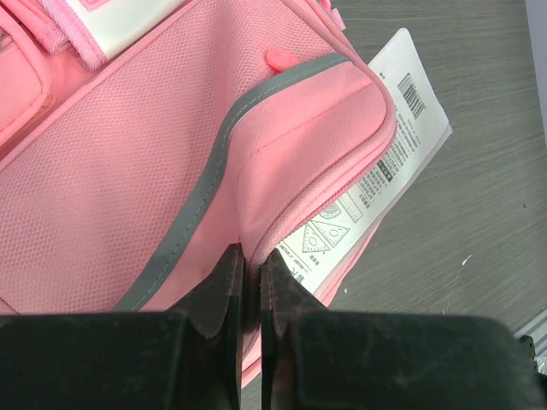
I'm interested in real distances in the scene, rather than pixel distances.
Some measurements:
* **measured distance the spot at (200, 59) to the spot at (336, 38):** 7cm
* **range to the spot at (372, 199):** 22cm
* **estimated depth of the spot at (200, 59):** 20cm
